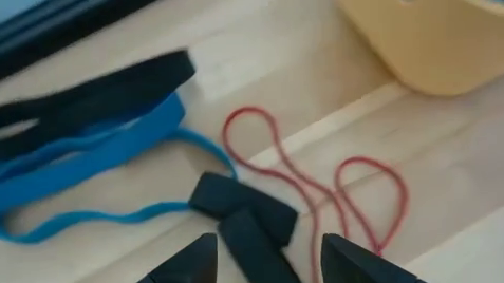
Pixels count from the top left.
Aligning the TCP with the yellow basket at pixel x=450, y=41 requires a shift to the right.
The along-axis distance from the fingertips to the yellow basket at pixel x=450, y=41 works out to 7.0 centimeters.
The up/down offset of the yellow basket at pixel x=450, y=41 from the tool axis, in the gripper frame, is 6.7 centimeters up.
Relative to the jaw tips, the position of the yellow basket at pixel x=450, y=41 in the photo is higher.
